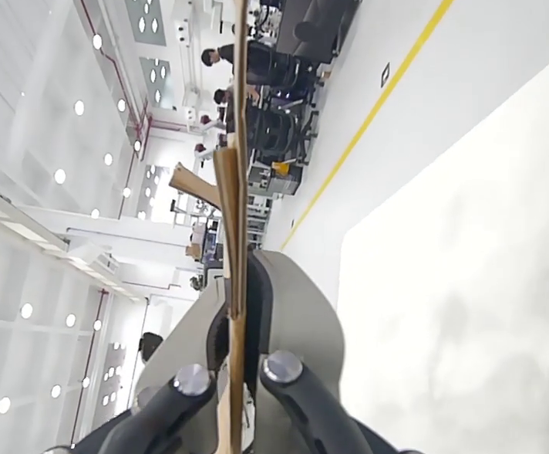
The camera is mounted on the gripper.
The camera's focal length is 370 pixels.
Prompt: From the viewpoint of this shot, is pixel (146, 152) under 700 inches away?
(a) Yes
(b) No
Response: a

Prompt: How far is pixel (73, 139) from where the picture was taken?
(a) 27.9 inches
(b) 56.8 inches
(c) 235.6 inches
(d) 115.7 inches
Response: c

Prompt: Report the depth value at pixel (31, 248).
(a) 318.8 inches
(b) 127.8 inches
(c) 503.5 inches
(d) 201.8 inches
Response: d

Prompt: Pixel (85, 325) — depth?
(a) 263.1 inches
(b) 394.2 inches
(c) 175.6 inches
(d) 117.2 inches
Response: a

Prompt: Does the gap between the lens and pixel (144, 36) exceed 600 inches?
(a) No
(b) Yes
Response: a

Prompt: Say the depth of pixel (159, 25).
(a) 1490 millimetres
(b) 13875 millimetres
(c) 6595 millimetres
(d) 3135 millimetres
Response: c

